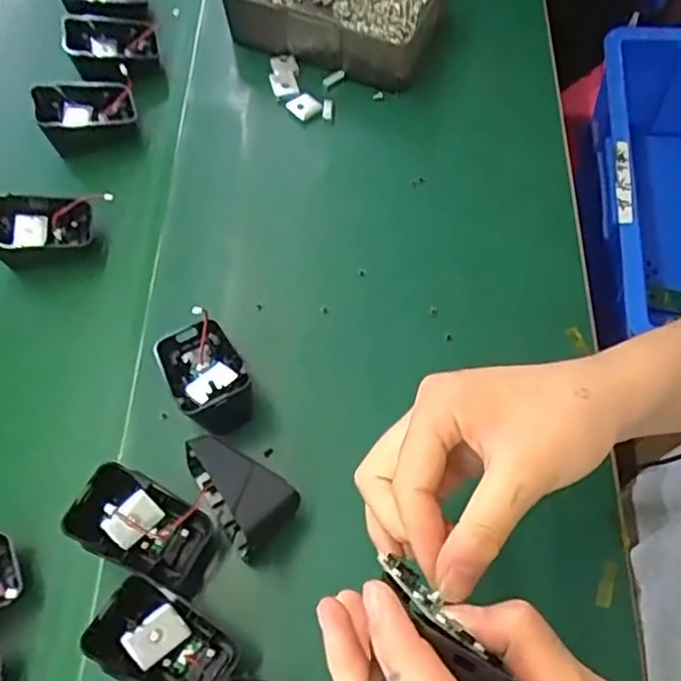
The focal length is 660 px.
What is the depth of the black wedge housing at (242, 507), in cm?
36.6
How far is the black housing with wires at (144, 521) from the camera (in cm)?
36.3
